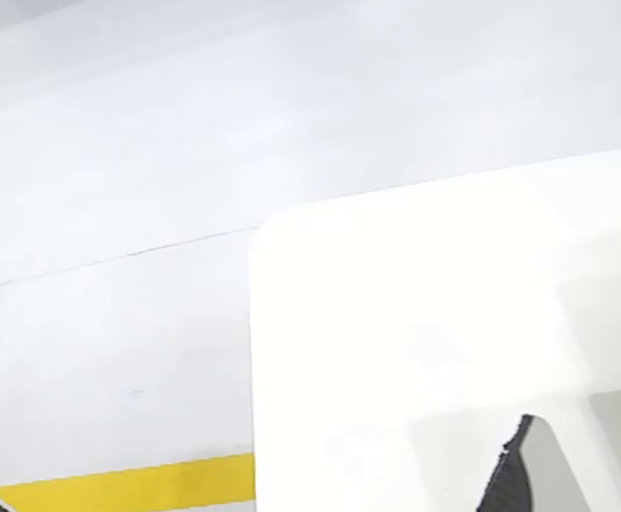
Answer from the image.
what depth is point (x=143, y=460) at -> The camera is 1.06 m from point (x=143, y=460).
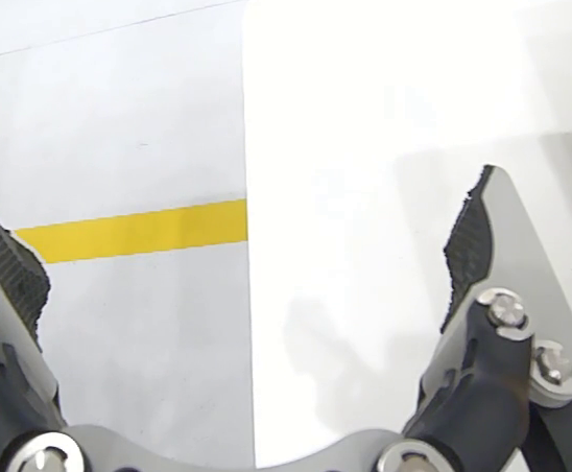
what depth is point (x=406, y=72) at -> The camera is 0.42 m from point (x=406, y=72).
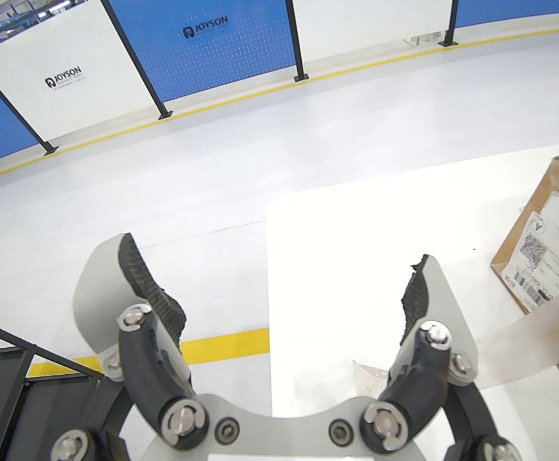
what depth is point (x=284, y=66) at -> The camera is 2.58 m from point (x=284, y=66).
